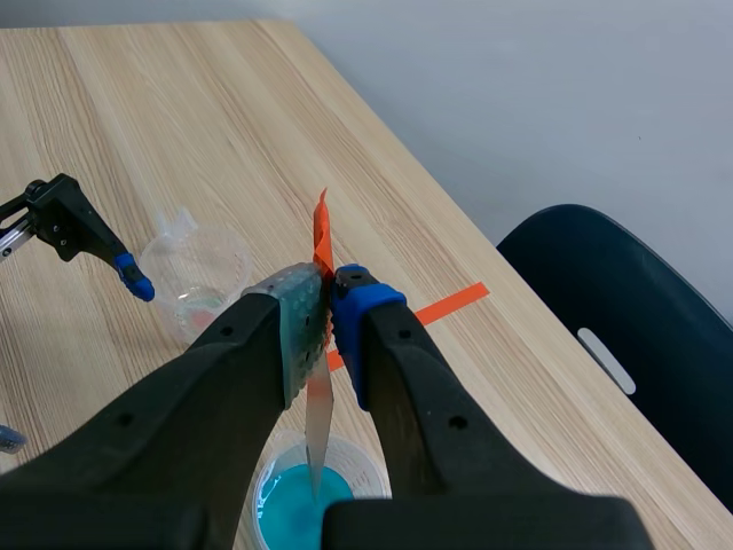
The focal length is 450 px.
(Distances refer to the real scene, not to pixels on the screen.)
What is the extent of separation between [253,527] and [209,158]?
444 millimetres

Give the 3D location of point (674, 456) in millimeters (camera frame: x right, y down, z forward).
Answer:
(345, 211, 507)

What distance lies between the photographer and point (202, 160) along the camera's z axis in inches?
23.10

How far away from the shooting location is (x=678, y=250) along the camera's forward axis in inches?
51.58

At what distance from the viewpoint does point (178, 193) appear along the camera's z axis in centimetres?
54.7

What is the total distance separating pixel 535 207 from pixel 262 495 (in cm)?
105.2

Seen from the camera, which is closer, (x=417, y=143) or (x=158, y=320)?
(x=158, y=320)

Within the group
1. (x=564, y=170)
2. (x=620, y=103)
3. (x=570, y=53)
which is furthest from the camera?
(x=564, y=170)

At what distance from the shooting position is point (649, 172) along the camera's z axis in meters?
1.100

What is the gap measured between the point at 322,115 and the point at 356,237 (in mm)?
252

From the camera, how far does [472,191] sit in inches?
45.98

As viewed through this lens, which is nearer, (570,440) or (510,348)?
(570,440)

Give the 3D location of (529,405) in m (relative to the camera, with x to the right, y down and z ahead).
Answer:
(0.174, 0.147, 0.497)

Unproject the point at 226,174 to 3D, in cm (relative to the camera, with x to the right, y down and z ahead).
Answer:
(-19.2, -12.8, 58.4)

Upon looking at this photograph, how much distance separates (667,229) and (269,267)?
119.8 cm

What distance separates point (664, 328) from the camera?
0.570m

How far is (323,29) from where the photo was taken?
2.835ft

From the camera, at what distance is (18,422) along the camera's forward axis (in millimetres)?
363

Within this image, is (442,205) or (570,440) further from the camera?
(442,205)

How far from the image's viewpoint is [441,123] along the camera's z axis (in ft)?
3.331

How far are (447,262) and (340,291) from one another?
19.30 inches

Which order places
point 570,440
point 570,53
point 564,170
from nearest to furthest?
point 570,440, point 570,53, point 564,170

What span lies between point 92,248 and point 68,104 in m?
0.427
